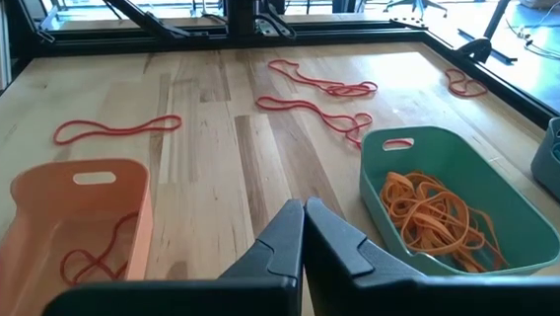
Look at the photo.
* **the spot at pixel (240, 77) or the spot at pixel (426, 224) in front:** the spot at pixel (426, 224)
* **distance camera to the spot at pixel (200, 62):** 54.1 cm
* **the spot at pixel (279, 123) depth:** 41.4 cm
